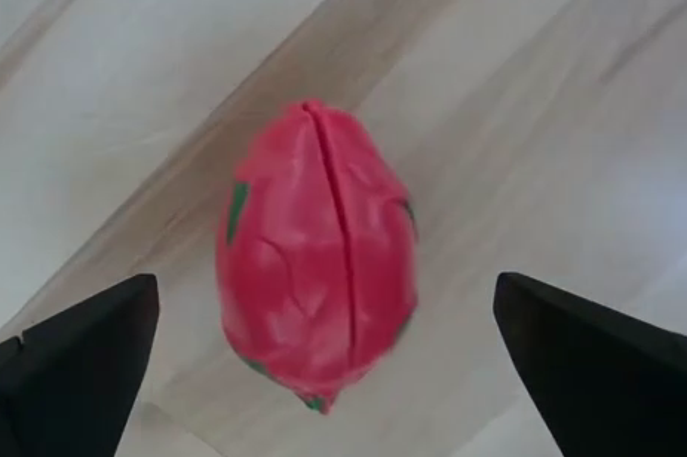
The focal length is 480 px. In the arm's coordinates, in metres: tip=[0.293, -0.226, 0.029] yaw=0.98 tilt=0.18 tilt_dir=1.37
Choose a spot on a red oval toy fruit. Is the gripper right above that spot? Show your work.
Red oval toy fruit: at (318, 224)
Going straight down, the gripper lands at: (331, 299)
Error right in the picture ≈ -0.005 m
Error up in the picture ≈ 0.021 m
Picture right, in the arm's axes = (cos(yaw), sin(yaw)) = (cos(0.98), sin(0.98)) = (0.557, 0.830)
Picture up, in the arm's axes = (-sin(yaw), cos(yaw)) = (-0.830, 0.557)
Move = error right · picture right + error up · picture up = -0.005 · (0.557, 0.830) + 0.021 · (-0.830, 0.557) = (-0.020, 0.008) m
Goal = tip + move = (0.293, -0.226) + (-0.020, 0.008) = (0.273, -0.218) m
Distance to move = √((-0.020)² + 0.008²) = 0.022 m
Lined up (within 0.02 m)? 0.022 ≥ 0.02, so no
